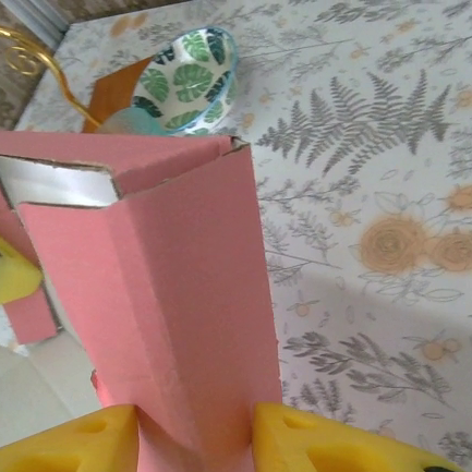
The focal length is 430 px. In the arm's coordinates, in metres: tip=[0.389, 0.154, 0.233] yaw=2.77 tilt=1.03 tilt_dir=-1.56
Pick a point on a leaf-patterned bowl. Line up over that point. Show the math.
Leaf-patterned bowl: pixel (193, 65)
Going straight down, the gripper lands at: (195, 423)
Offset right in the picture ≈ -0.100 m
Offset up in the picture ≈ 0.382 m
Picture right, in the arm's axes = (cos(yaw), sin(yaw)) = (cos(2.77), sin(2.77)) = (-0.932, 0.363)
Picture up, in the arm's axes = (-sin(yaw), cos(yaw)) = (-0.363, -0.932)
Move = offset right × picture right + offset up × picture up = -0.100 × (-0.932, 0.363) + 0.382 × (-0.363, -0.932) = (-0.045, -0.392) m
Goal = tip + move = (0.389, 0.154) + (-0.045, -0.392) = (0.344, -0.238) m
Distance to move = √((-0.045)² + (-0.392)²) = 0.395 m
Lined up before the move (within 0.02 m)? 0.395 ≥ 0.02, so no
